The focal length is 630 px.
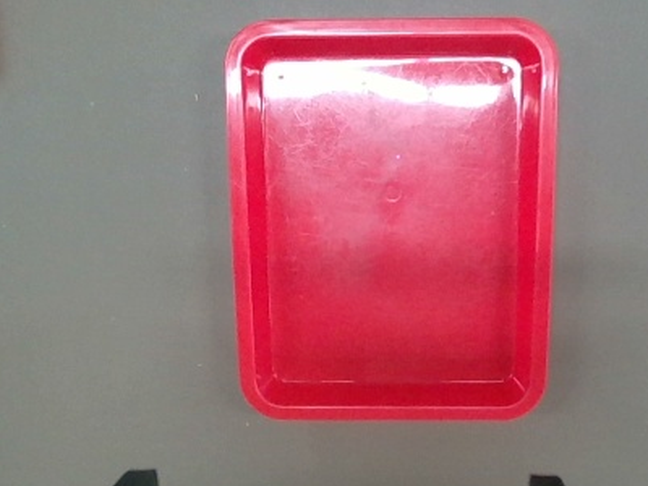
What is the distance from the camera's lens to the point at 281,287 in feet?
1.841

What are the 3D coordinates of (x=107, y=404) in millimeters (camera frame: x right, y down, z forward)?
(-199, 150, 599)

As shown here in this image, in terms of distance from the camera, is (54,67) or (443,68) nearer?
(443,68)

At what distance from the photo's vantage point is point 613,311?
1.730 feet

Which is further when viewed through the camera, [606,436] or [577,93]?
[606,436]

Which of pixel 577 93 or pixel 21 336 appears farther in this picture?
pixel 21 336

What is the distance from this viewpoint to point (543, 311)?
1.659 feet

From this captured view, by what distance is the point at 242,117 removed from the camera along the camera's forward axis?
515mm

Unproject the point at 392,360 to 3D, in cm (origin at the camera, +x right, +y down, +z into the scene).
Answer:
(6.2, 10.5, 55.8)

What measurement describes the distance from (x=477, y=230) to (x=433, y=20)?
0.577 feet

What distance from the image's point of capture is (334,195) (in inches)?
21.39

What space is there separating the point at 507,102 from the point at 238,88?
0.220m

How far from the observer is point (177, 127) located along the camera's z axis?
554 millimetres

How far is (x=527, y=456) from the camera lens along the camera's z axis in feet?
1.824

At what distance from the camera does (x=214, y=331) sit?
1.889ft

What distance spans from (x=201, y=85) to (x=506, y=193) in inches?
10.78

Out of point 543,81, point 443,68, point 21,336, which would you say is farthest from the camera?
point 21,336

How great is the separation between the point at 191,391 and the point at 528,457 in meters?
0.316

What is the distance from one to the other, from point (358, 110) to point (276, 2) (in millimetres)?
111

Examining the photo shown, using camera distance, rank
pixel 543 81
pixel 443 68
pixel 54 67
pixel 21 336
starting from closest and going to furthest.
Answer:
pixel 543 81
pixel 443 68
pixel 54 67
pixel 21 336

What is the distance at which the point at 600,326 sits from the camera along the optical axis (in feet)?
1.741

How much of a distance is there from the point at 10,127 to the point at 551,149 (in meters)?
0.460

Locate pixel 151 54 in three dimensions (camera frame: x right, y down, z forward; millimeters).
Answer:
(-143, -158, 547)
